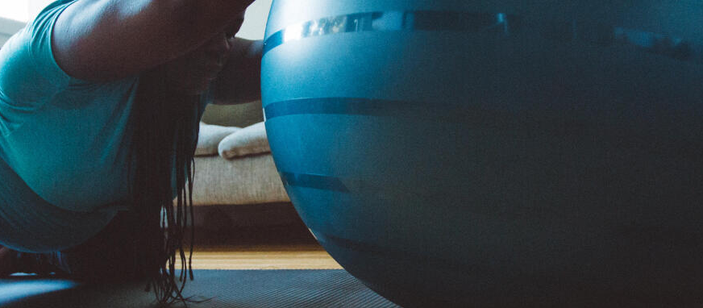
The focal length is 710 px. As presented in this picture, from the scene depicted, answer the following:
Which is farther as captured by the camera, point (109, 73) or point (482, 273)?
point (109, 73)

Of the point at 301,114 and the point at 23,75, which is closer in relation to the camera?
the point at 301,114

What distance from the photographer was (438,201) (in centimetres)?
73

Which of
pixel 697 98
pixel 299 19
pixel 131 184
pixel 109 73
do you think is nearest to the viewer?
pixel 697 98

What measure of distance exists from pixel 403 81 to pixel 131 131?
640 mm

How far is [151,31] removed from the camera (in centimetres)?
92

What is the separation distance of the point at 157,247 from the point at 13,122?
48cm

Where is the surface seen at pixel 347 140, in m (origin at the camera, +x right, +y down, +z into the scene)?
(0.00, -0.02, 0.77)

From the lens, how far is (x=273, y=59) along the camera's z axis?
860mm

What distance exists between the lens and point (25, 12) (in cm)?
444

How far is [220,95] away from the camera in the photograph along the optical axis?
137 centimetres

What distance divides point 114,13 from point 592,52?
2.03 feet

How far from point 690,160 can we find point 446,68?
0.82ft

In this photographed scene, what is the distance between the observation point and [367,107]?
29.3 inches

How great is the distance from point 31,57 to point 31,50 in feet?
0.03

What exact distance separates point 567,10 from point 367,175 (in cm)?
27

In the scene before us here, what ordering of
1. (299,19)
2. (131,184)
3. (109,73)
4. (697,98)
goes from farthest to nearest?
(131,184), (109,73), (299,19), (697,98)

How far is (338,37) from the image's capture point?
0.76 m

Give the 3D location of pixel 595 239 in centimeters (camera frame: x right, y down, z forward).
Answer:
(24, 8, 71)

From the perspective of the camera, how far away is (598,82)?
663 millimetres

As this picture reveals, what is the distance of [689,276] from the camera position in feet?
2.49

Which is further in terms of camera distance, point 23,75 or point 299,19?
point 23,75

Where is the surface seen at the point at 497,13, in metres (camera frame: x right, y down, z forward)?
(0.14, -0.14, 0.67)
